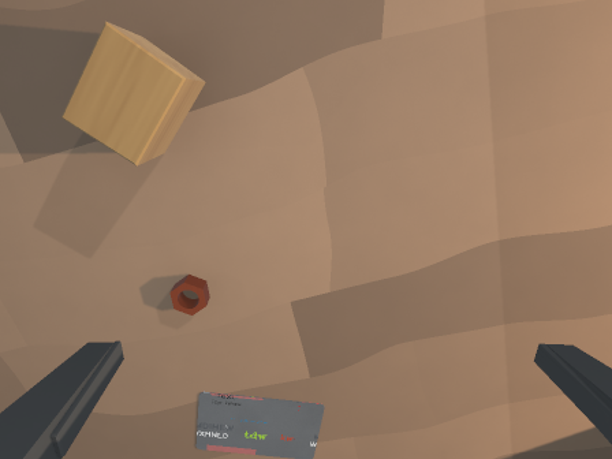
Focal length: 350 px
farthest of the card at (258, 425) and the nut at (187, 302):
card
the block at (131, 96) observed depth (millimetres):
130
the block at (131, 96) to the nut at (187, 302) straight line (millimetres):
120
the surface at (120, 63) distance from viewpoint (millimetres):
126
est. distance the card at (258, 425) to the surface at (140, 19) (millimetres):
256
